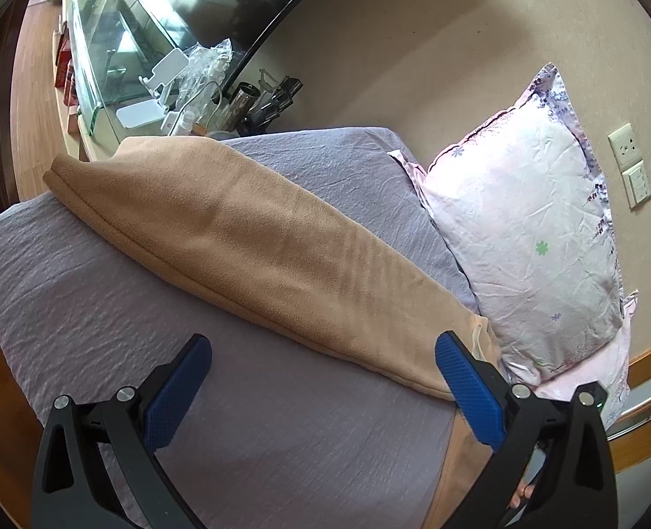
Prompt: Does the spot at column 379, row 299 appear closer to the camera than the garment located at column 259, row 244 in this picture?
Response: Nope

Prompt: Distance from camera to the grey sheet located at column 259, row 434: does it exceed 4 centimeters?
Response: Yep

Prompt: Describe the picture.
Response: Two black grippers with blue pads reach over a bed with a grey sheet, where a long tan piece of fabric lies near a floral pillow.

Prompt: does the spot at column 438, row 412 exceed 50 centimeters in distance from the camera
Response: Nope

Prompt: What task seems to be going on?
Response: The grippers seem to be handling or folding a tan garment on a bed.

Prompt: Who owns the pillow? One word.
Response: Unknown

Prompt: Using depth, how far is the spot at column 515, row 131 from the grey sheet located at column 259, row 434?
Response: Roughly 45.9 centimeters

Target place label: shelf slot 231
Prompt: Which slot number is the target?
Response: The target is slot 231.

